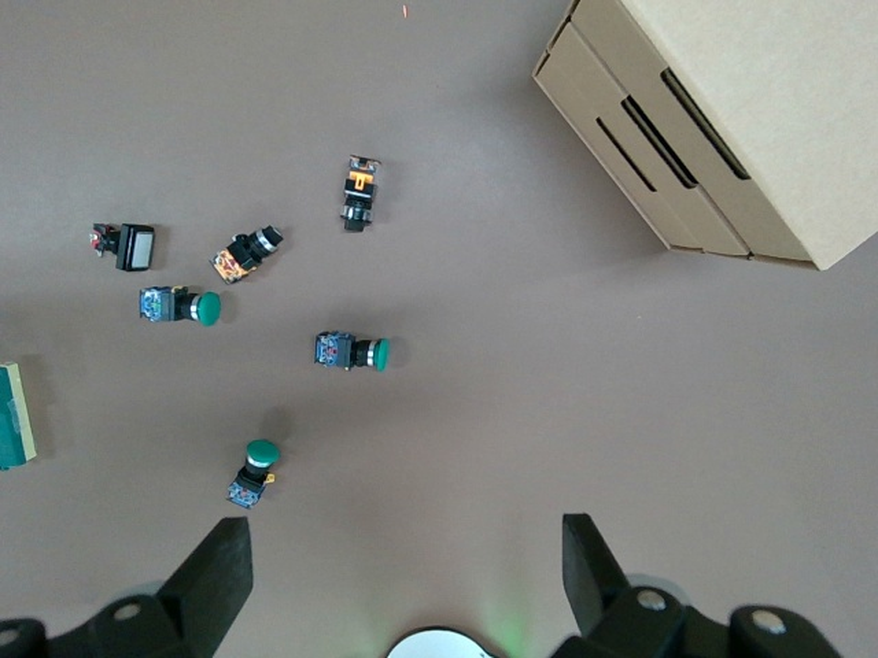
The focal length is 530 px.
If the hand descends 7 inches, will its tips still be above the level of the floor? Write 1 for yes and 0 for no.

1.

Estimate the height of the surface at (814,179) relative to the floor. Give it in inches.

It's 9.9 inches up.

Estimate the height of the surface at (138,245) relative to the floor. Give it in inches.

It's 0.9 inches up.

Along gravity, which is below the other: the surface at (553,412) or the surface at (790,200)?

The surface at (553,412) is lower.

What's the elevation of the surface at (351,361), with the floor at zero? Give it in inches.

It's 0.9 inches up.

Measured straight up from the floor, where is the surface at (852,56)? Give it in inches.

It's 9.9 inches up.

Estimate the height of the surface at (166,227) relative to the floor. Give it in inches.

It's 0.0 inches up.

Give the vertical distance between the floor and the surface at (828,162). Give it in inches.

It's 9.9 inches up.

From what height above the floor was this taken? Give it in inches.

The camera is at 23.5 inches.

